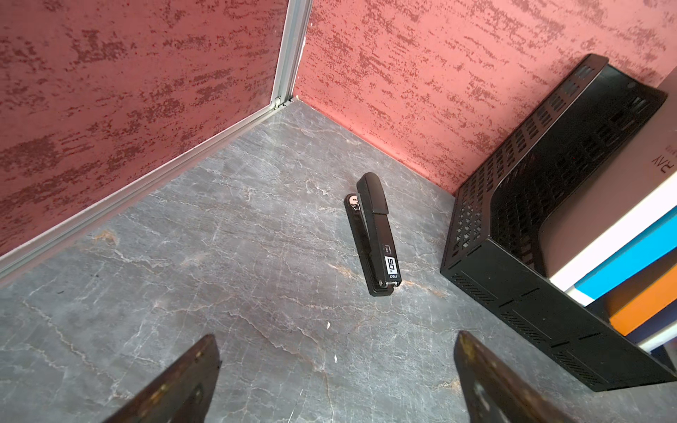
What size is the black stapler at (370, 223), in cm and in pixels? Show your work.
Physical size ≈ 14.5 cm
Endpoints: (359, 180), (390, 294)
Size in the image = √((390 − 359)² + (294 − 180)²) = 118 px
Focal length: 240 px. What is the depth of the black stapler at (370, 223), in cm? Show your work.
Distance from the camera = focal length × physical size / size in the image = 240 × 14.5 / 118 = 29.5 cm
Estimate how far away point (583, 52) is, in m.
0.352
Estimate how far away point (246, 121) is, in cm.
48.2
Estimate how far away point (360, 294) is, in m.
0.281
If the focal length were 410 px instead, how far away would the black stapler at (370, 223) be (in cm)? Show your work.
Distance from the camera = focal length × physical size / size in the image = 410 × 14.5 / 118 = 50.4 cm
